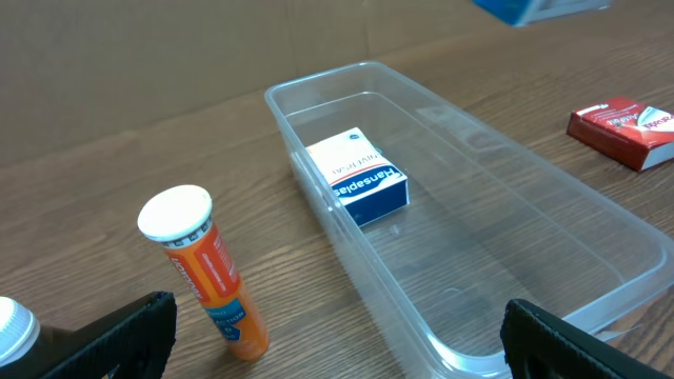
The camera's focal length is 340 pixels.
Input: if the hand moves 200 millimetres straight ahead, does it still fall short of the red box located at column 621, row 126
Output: yep
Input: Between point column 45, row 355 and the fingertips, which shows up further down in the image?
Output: point column 45, row 355
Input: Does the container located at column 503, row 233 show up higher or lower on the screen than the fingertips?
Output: higher
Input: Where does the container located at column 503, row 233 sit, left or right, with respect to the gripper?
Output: right
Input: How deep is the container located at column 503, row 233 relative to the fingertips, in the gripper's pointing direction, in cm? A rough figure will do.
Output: 16 centimetres
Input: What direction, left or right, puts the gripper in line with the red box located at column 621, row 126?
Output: right
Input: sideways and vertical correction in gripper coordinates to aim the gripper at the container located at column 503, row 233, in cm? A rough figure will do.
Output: right: 13 centimetres, then down: 8 centimetres
